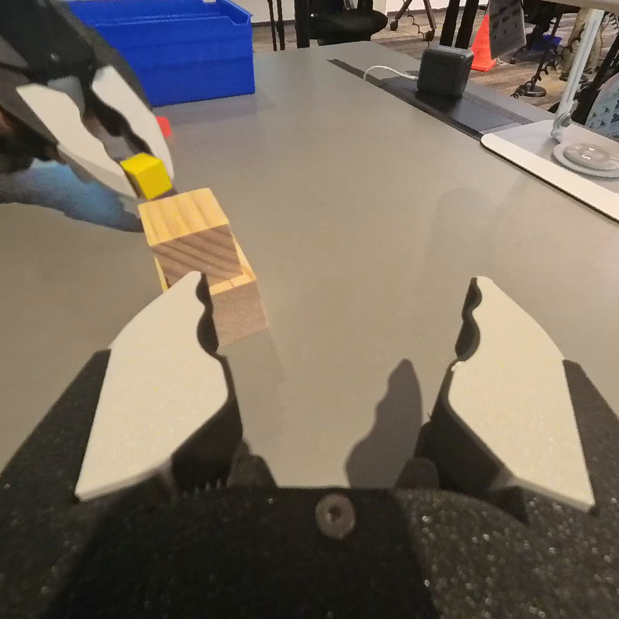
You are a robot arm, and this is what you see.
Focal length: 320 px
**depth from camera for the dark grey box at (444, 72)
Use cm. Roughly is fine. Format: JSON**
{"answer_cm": 48}

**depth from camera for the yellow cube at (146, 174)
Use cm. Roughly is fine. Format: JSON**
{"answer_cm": 26}

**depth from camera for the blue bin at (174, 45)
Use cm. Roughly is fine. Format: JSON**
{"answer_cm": 45}

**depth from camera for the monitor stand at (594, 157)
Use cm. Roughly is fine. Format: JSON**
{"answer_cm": 34}

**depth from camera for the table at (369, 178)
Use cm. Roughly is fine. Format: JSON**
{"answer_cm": 35}

